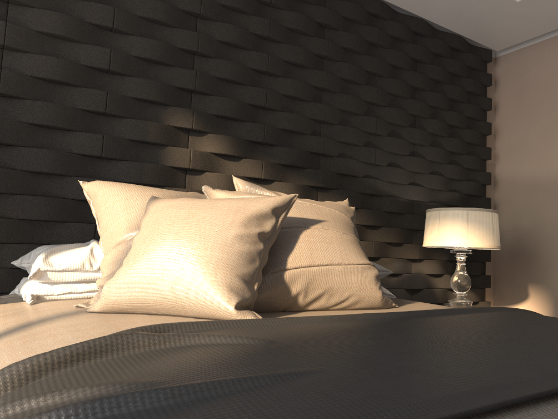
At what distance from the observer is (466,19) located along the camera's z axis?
131 inches

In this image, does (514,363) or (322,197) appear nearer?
(514,363)

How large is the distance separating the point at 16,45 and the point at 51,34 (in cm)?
15

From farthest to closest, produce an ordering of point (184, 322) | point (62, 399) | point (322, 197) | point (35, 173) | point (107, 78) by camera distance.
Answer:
point (322, 197), point (107, 78), point (35, 173), point (184, 322), point (62, 399)

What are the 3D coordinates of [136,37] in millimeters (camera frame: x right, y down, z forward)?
(-664, -812, 2391)

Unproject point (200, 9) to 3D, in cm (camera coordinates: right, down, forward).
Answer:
(-39, -102, 255)

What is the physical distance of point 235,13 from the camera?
8.79 ft

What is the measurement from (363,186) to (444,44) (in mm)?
1343

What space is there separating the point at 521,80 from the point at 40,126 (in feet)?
11.0

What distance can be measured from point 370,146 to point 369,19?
0.84 m

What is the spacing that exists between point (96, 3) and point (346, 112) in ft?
4.83

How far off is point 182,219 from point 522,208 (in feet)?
9.91

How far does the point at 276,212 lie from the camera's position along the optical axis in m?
1.51

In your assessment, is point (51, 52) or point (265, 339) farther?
point (51, 52)

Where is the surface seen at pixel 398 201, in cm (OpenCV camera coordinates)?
(78, -5, 315)

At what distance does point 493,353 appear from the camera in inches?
35.4

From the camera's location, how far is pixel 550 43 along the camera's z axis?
3.48 m

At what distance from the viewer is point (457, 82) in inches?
141

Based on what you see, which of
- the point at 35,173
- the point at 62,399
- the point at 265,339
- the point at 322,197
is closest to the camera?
the point at 62,399

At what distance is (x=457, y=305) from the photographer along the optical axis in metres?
2.81

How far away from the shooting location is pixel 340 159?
295 centimetres

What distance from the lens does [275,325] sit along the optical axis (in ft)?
3.67

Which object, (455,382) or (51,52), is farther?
(51,52)
